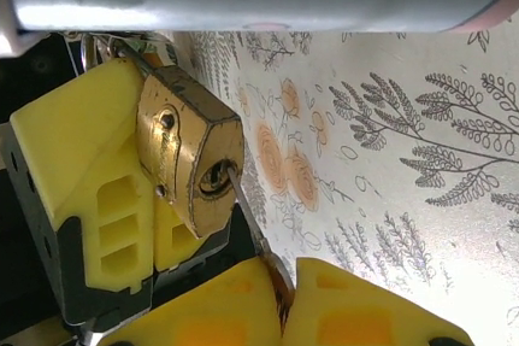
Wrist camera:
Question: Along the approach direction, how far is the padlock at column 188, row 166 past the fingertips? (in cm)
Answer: 1.6 cm

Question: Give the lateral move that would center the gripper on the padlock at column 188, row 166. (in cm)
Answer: 1.9 cm to the left

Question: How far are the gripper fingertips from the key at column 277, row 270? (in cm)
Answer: 1.2 cm

